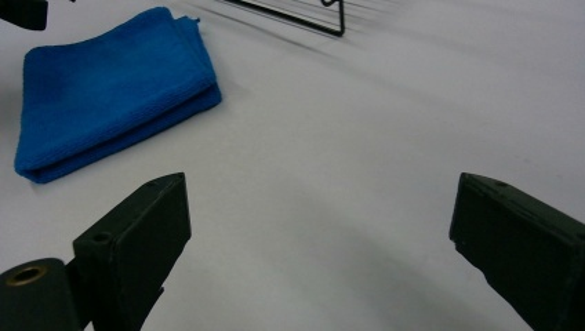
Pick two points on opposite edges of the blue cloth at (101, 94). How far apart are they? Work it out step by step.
Physical size: about 15.2 cm
Edges: (21, 122), (209, 58)
Size in pixels = sqrt((209 - 21)^2 + (122 - 58)^2) = 199 px
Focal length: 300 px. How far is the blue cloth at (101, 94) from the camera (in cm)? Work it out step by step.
Distance from the camera = focal length * physical size / size in pixels = 300 * 15.2 / 199 = 22.9 cm
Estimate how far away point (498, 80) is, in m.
0.195
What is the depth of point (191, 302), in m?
0.144
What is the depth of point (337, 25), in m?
0.267
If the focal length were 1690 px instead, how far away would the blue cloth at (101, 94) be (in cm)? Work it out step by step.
Distance from the camera = focal length * physical size / size in pixels = 1690 * 15.2 / 199 = 129.1 cm
